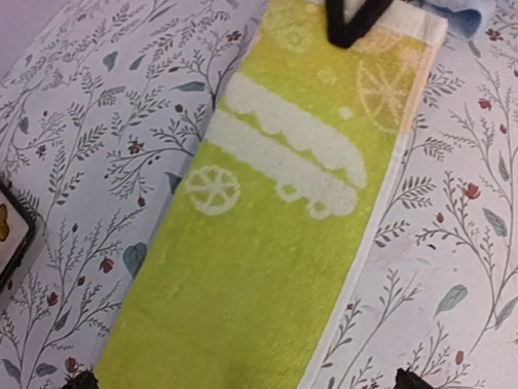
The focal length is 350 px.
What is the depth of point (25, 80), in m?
0.358
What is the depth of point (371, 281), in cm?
19.4
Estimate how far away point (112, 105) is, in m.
0.295
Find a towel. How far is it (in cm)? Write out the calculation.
Position in the image: (235, 303)
Endpoints: (173, 201), (357, 279)
Size in pixels = sqrt((357 - 173)^2 + (279 - 201)^2) = 200 px
True size: about 12.1 cm
Distance = focal length * true size / size in pixels = 350 * 12.1 / 200 = 21.2 cm
